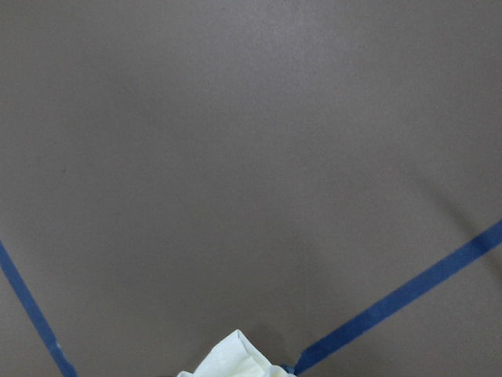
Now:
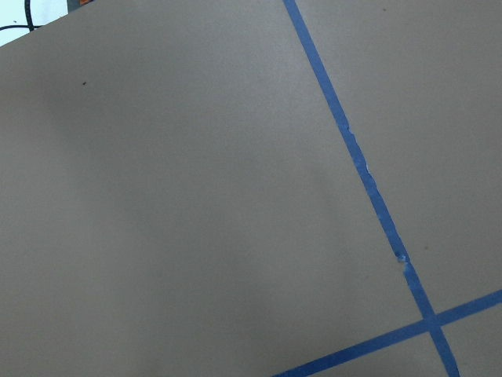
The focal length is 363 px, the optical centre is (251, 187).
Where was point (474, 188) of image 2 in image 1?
out of view
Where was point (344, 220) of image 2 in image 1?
out of view
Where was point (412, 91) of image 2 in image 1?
out of view
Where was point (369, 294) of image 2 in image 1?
out of view
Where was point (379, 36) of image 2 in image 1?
out of view
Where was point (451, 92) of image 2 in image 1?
out of view
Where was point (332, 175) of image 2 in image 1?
out of view
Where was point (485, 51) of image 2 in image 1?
out of view
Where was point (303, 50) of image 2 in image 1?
out of view
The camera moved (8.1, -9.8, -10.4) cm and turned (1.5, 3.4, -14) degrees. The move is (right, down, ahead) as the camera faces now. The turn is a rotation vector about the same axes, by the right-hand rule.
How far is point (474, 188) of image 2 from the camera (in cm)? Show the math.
In image 1: out of view, so can't triangulate
Depth by eye ≈ 30.6 cm
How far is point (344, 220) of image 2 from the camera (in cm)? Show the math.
In image 1: out of view, so can't triangulate
Depth by eye ≈ 31.6 cm
